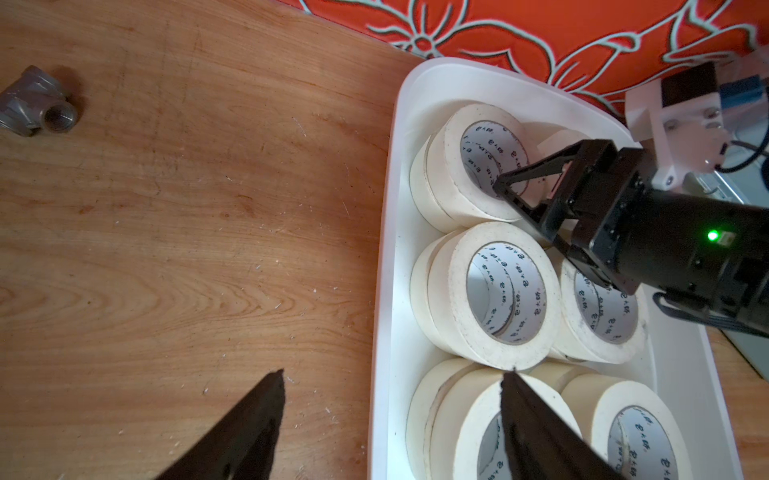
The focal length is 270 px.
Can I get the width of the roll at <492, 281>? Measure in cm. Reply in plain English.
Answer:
The estimated width of the roll at <492, 281> is 11.5cm.
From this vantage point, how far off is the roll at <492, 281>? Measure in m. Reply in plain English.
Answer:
From the lens, the roll at <492, 281> is about 0.282m away.
